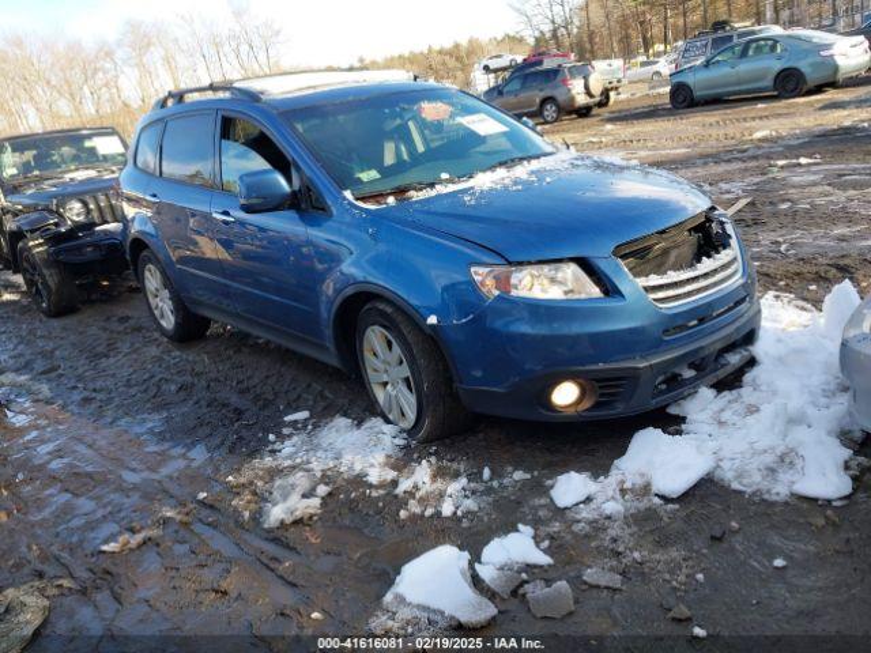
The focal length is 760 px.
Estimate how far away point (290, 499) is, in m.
3.46
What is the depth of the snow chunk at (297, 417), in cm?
441.2
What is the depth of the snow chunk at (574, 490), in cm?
316.8
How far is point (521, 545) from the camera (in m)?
2.88
